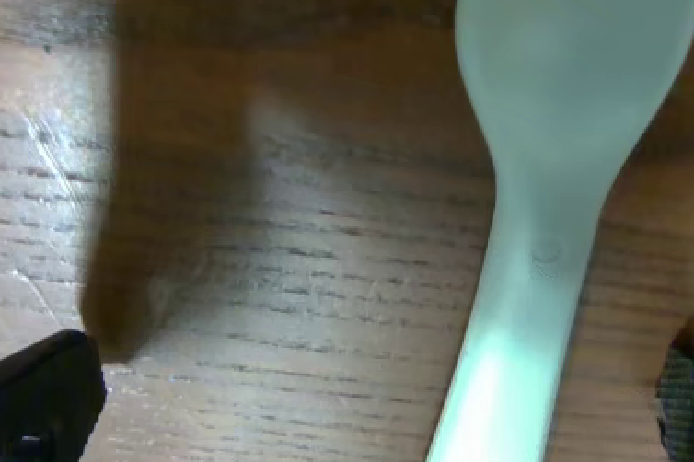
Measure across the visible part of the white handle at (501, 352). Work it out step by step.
True span ≈ 1.6 cm
Endpoints: (464, 344), (562, 367)
Apparent span = √((562 − 464)² + (367 − 344)²) = 101 px
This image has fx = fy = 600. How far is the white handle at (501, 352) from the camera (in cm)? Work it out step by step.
Depth = focal length × true span ÷ apparent span = 600 × 1.6 ÷ 101 = 9.5 cm
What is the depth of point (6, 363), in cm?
8.0
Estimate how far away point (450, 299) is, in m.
0.090
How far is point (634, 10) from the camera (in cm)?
6.7
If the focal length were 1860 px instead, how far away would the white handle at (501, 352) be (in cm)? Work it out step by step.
Depth = focal length × true span ÷ apparent span = 1860 × 1.6 ÷ 101 = 29.5 cm
